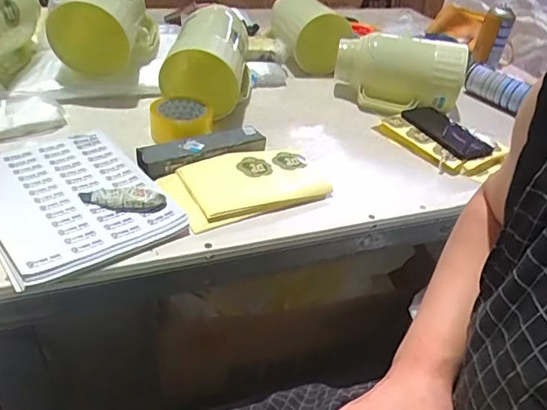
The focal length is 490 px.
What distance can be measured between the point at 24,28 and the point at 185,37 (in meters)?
0.29

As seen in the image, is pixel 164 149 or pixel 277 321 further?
pixel 277 321

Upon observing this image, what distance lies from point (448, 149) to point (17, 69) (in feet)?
2.58

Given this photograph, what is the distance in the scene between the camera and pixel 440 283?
449 mm

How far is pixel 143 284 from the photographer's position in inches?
23.62

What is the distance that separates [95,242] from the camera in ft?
1.90

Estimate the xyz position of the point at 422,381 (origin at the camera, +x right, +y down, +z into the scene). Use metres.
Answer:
(0.113, 0.135, 0.373)

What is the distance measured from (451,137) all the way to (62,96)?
69.6 cm

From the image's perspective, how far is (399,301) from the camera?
1.01m

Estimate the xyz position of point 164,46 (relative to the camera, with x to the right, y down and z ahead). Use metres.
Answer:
(-0.215, -0.311, 0.964)

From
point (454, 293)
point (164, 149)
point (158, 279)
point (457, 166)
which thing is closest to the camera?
point (454, 293)

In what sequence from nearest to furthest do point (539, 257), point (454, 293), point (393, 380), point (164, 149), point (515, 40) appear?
point (539, 257) → point (393, 380) → point (454, 293) → point (164, 149) → point (515, 40)

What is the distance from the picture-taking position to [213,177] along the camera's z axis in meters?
0.71

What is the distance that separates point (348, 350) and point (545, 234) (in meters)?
0.79

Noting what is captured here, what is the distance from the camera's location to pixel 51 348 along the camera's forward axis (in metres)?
0.86

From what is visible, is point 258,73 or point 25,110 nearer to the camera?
point 25,110

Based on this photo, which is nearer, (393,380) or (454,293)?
(393,380)

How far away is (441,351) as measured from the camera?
392 mm

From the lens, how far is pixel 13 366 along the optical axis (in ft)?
2.79

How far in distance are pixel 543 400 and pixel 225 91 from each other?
91.3 cm

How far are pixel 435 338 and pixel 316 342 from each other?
1.949ft

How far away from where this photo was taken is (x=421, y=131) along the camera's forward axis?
878 millimetres

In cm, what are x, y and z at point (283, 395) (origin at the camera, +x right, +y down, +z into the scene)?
(1.0, 19.4, 49.8)
